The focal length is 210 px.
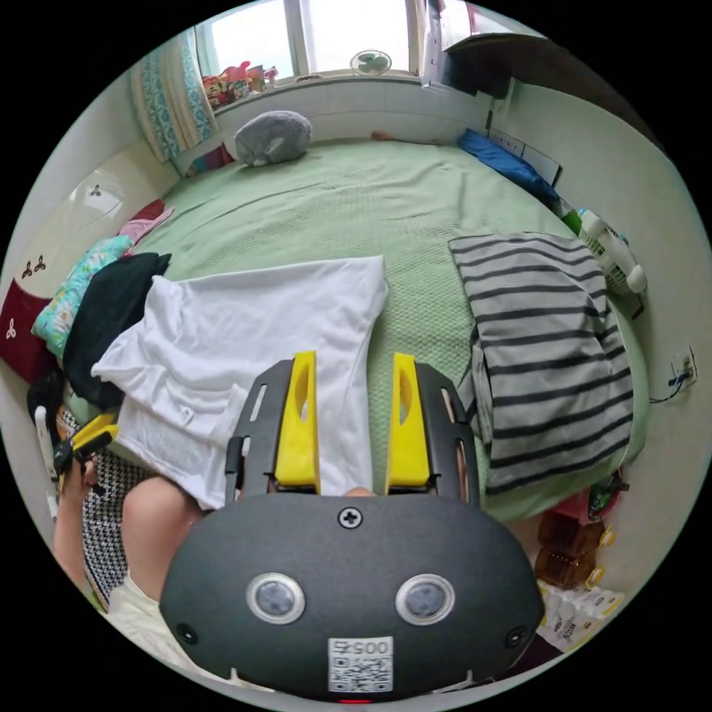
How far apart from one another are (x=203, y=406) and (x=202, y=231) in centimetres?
54.5

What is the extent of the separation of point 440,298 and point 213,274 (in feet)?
1.367

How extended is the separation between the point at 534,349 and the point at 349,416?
23.4 cm

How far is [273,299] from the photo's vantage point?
29.5cm

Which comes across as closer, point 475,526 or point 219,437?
point 475,526

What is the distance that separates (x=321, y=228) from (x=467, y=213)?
34.9 centimetres

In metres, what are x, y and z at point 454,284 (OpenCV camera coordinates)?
(0.145, -0.113, 0.284)

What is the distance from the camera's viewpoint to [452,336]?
10.01 inches

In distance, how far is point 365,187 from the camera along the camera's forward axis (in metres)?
0.441

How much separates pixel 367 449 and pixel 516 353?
0.672 feet

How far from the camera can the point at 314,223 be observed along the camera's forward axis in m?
0.384

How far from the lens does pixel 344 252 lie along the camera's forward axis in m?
0.328

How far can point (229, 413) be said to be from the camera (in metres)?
0.232

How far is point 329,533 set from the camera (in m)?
0.040

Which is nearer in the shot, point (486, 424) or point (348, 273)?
point (486, 424)

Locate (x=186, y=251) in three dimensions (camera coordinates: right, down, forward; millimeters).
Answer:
(-476, -295, 408)

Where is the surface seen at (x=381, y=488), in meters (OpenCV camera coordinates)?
(0.024, 0.136, 0.192)

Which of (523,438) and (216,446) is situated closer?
(523,438)

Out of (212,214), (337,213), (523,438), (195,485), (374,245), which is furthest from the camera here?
(212,214)

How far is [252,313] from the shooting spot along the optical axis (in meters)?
0.292

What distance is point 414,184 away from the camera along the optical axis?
0.454 m

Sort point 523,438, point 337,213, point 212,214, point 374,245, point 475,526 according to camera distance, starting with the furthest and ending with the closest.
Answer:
point 212,214
point 337,213
point 374,245
point 523,438
point 475,526

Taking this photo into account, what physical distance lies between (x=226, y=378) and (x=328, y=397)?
150mm
